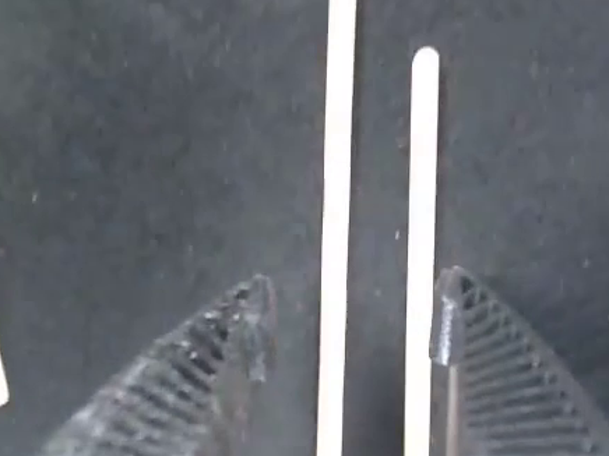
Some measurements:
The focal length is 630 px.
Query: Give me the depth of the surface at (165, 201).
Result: ~148 millimeters
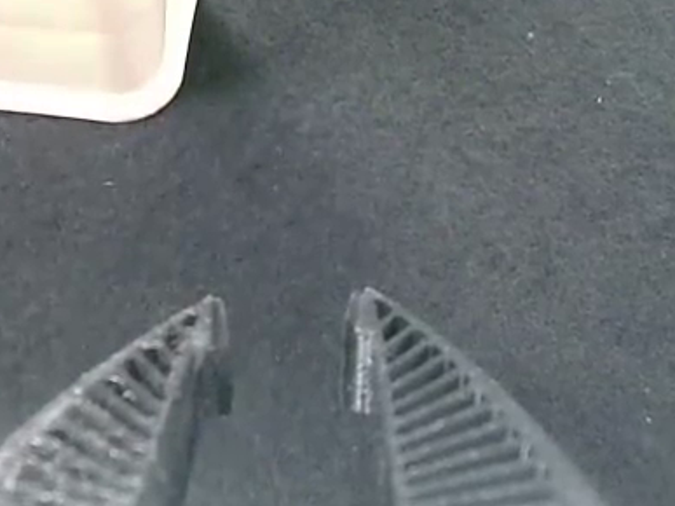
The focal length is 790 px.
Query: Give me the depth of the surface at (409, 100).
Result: ~223 millimeters
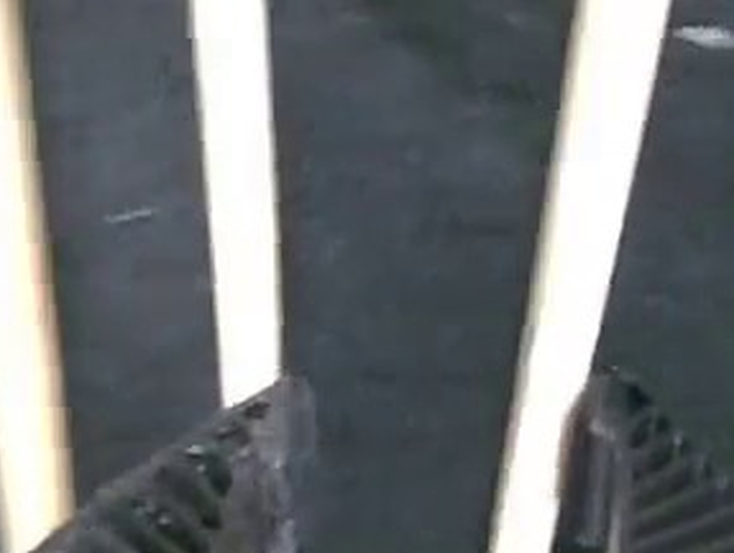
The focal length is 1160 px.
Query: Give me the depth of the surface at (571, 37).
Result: ~117 millimeters
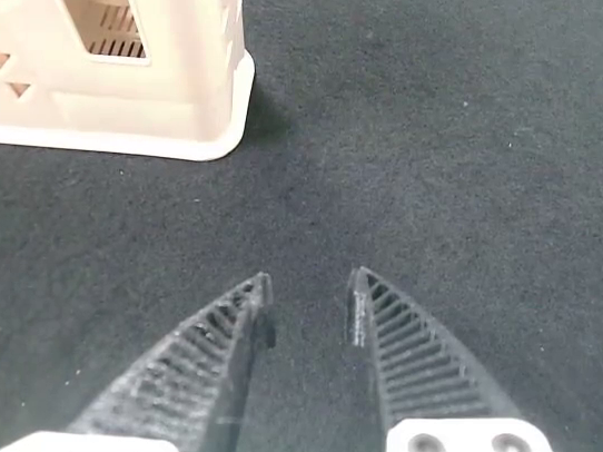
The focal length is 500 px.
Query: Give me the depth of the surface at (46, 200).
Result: ~210 millimeters
